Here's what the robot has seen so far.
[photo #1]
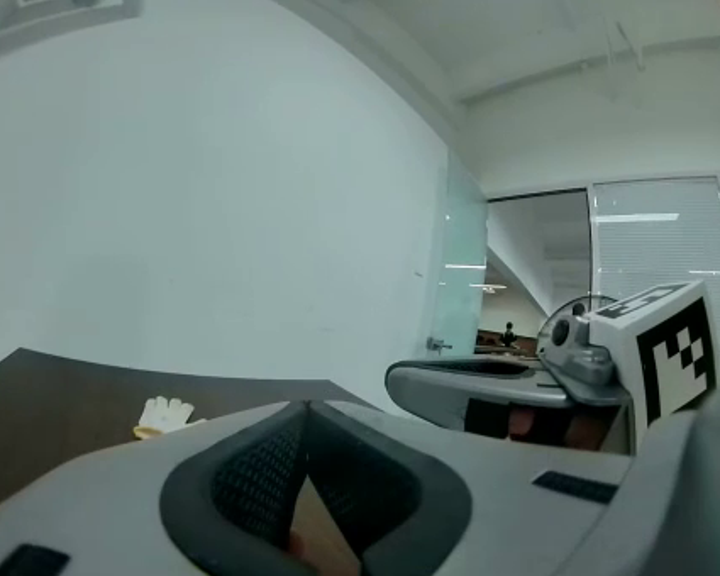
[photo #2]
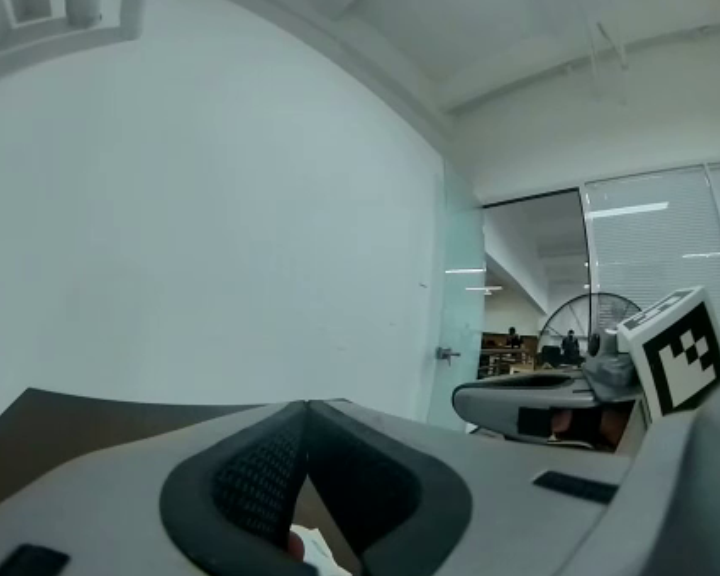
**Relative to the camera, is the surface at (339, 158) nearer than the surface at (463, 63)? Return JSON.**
{"answer": true}

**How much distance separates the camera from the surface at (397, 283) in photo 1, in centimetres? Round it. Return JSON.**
{"answer_cm": 154}

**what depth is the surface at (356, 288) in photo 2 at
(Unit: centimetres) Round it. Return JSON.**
{"answer_cm": 126}

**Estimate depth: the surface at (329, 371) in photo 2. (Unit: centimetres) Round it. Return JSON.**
{"answer_cm": 114}

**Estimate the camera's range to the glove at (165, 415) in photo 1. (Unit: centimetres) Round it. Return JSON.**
{"answer_cm": 45}

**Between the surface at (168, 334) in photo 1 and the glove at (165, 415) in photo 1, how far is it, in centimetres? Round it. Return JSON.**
{"answer_cm": 34}

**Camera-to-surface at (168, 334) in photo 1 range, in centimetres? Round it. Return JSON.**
{"answer_cm": 69}

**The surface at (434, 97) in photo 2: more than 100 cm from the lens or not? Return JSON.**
{"answer": true}

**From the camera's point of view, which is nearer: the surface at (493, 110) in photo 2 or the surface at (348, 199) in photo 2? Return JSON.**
{"answer": "surface at (348, 199) in photo 2"}

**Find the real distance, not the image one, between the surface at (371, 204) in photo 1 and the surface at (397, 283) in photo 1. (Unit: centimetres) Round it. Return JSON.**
{"answer_cm": 49}

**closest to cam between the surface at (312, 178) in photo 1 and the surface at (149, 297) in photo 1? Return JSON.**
{"answer": "surface at (149, 297) in photo 1"}

